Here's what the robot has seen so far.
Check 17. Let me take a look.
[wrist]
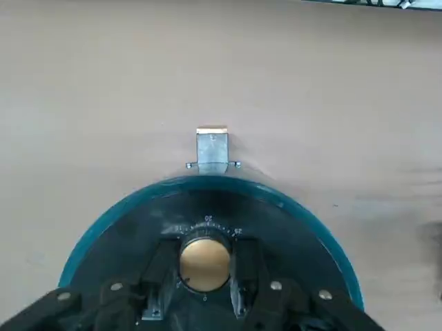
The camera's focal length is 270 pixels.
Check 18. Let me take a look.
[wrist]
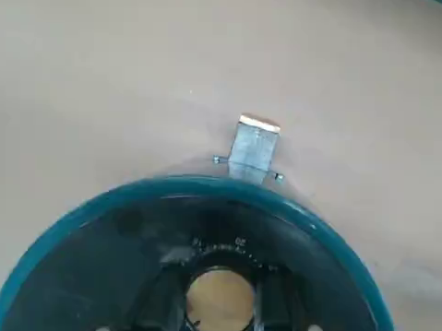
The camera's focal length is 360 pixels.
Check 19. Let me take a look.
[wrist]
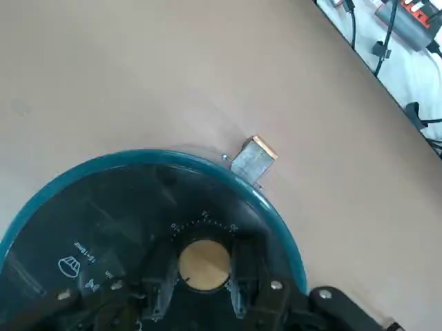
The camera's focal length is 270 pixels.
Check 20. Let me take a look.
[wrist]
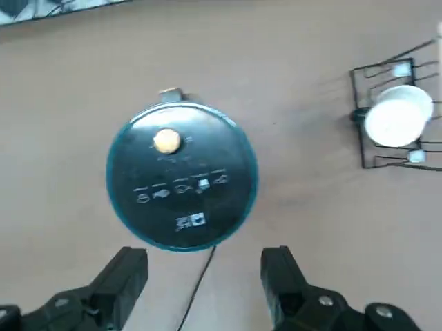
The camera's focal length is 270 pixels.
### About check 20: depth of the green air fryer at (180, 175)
36.2 centimeters.

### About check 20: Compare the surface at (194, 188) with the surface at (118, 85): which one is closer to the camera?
The surface at (194, 188).

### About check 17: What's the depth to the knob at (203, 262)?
15.4 centimeters.

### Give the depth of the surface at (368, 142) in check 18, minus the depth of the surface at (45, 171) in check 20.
-21.7 centimeters.

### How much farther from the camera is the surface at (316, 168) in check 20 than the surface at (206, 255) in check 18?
45.0 centimeters.

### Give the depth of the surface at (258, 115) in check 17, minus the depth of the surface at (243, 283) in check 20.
-23.3 centimeters.

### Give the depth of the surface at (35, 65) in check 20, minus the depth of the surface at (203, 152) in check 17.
30.4 centimeters.

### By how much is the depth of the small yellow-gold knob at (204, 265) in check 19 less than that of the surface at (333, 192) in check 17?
27.2 centimeters.

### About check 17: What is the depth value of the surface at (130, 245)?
17.4 centimeters.

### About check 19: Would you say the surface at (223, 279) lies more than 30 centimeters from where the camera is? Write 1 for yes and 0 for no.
0

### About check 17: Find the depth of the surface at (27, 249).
44.2 centimeters.

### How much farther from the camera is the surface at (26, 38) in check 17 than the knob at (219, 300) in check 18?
27.5 centimeters.

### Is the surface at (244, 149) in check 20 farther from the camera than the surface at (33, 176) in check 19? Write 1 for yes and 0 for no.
0

